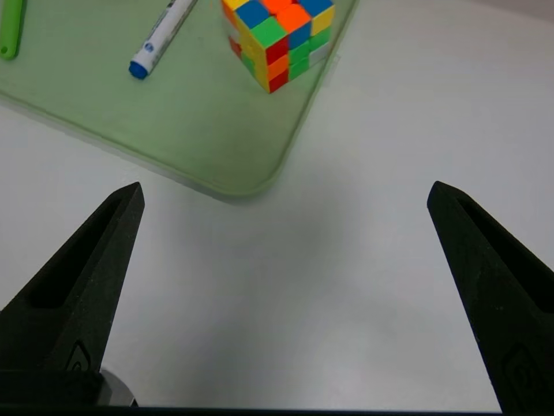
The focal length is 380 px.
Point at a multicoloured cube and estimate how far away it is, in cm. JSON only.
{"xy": [279, 29], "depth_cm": 23.6}
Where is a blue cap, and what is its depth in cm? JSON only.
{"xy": [137, 70], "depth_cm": 28.8}
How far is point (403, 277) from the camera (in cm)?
25.4
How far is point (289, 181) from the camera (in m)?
0.28
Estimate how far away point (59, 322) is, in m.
0.07
